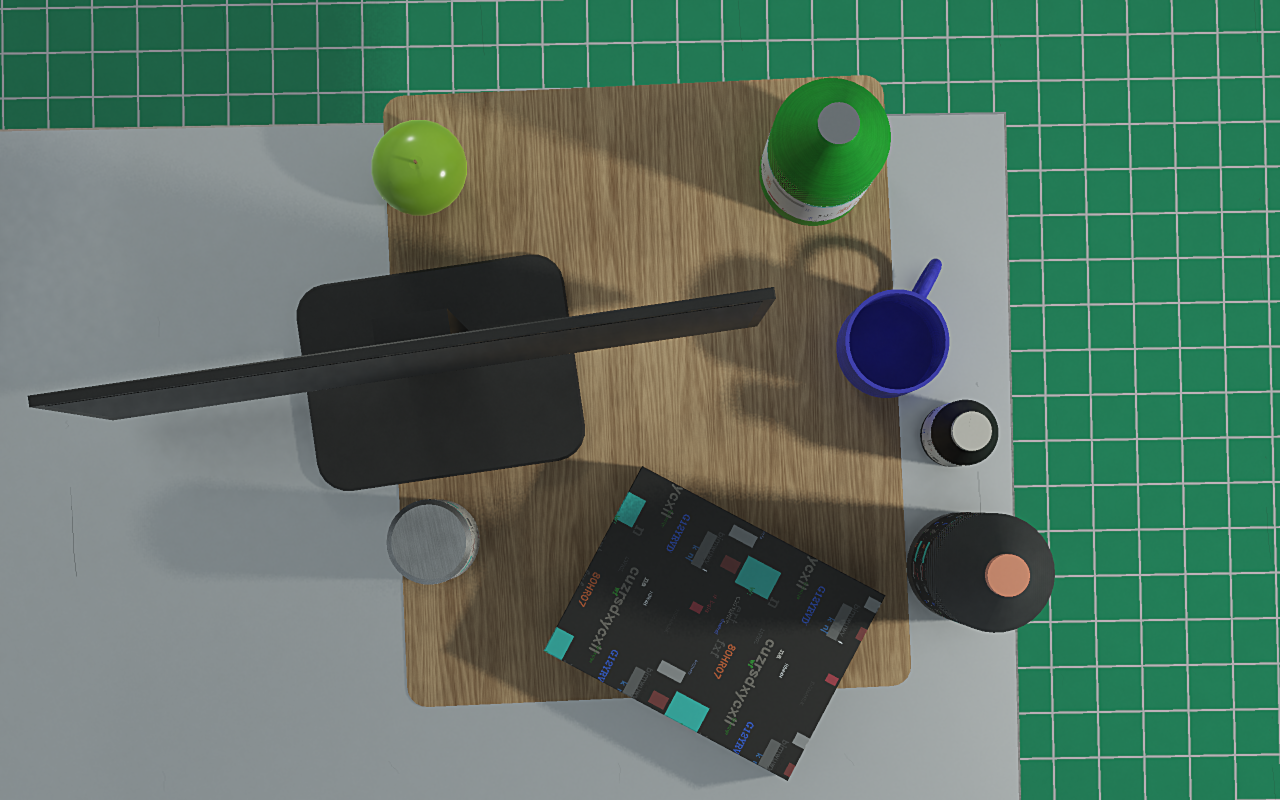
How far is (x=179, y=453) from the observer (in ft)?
7.82

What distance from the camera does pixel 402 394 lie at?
7.791 feet

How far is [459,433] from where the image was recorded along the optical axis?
2374mm

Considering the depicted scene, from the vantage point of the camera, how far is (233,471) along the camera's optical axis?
93.85 inches

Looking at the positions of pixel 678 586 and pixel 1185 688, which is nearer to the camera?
pixel 678 586

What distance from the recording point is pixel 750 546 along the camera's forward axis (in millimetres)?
2321

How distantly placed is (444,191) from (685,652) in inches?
16.32

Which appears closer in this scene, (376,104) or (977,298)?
(977,298)

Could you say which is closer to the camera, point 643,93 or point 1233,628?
point 643,93

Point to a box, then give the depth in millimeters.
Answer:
[714,623], 2319 millimeters

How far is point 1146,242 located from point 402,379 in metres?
1.06

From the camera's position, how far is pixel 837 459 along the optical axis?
7.818ft

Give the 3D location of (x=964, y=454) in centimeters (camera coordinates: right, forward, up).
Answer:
(25.2, 226.4, -4.2)

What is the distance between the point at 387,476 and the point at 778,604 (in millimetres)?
335

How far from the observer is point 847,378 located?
2.38 m

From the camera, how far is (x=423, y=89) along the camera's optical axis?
3.13 meters

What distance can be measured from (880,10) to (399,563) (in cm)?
112.4

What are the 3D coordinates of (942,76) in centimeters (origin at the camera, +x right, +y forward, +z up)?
(32.4, 313.2, 34.7)
